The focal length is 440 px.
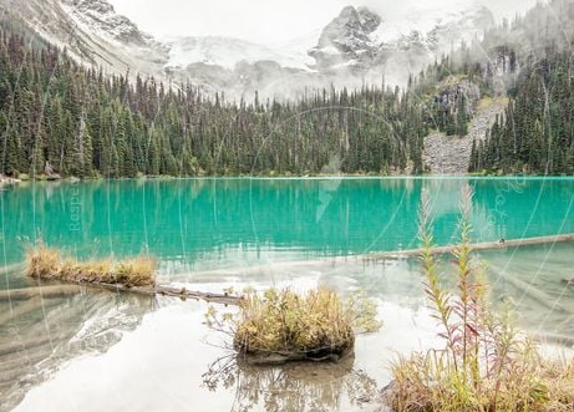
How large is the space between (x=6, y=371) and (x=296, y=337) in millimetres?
3400

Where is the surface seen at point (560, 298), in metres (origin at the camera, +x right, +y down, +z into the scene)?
(5.68, 1.91, 8.61)

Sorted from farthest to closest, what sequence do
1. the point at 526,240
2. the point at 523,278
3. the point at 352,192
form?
the point at 352,192 > the point at 526,240 > the point at 523,278

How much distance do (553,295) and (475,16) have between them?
83.2ft

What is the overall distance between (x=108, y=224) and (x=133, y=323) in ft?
54.4

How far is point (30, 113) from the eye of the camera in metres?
75.8

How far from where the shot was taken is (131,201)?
38.5 m

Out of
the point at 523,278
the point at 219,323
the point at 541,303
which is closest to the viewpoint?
the point at 219,323

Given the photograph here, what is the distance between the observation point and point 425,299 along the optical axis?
8.45 metres

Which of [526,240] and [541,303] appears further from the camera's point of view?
[526,240]

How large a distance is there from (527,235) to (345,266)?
9.69m

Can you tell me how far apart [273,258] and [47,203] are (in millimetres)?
26782

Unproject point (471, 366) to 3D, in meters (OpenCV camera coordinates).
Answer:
(1.34, 1.16, 3.06)

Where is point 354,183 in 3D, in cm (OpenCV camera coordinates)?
(1136, -361, 7247)

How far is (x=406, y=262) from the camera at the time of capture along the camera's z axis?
12.5 meters

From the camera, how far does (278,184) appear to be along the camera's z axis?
69.6 m

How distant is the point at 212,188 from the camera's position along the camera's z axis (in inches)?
2327

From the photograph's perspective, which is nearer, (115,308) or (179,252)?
(115,308)

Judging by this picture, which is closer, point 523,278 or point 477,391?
point 477,391

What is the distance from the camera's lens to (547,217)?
2400 centimetres

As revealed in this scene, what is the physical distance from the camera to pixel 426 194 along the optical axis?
2443mm

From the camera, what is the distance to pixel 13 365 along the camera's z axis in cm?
564

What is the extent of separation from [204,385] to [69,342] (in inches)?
104
